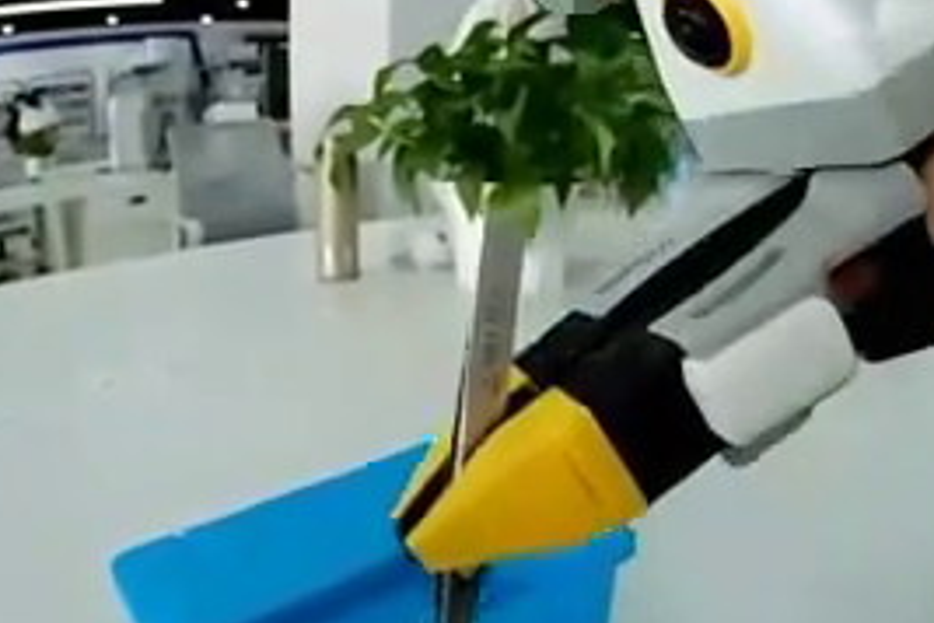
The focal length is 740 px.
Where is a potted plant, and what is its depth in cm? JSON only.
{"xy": [529, 117], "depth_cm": 69.1}
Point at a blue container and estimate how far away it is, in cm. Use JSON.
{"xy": [264, 610], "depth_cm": 29.4}
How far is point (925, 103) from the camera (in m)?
0.13
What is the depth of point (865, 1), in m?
0.13
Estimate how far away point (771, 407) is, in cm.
13.5
